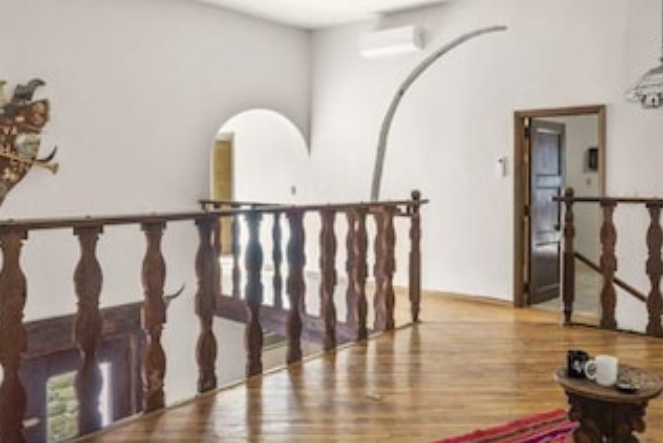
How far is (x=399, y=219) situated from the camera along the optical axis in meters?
6.58

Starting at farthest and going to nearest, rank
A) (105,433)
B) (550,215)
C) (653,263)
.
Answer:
(550,215) > (653,263) > (105,433)

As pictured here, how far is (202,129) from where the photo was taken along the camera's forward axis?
6376 millimetres

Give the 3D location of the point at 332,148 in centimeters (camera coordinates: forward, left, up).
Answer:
(728, -4, 89)

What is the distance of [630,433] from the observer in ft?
7.03

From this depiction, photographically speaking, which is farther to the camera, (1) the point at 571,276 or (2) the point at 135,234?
(2) the point at 135,234

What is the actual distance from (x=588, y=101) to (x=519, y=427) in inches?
133

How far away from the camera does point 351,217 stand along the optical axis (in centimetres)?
425

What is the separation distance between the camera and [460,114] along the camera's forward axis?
6067 mm

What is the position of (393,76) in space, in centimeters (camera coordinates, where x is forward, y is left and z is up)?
(660, -70, 160)

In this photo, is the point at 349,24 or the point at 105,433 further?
the point at 349,24

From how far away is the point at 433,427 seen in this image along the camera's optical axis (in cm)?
285

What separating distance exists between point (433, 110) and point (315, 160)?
5.88 feet

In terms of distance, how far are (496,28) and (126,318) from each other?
14.6ft

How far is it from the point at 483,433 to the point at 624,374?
0.75 meters

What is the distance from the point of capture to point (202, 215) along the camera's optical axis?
3092 mm

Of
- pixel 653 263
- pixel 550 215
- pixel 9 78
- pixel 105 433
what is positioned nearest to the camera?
pixel 105 433

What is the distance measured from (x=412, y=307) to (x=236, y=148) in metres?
4.94

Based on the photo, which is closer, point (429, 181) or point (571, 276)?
point (571, 276)

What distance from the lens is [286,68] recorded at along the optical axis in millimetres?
7203

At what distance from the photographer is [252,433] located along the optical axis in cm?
280

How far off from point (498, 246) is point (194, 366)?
10.8 ft

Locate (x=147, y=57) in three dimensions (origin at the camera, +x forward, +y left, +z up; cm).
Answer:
(589, 173, 157)
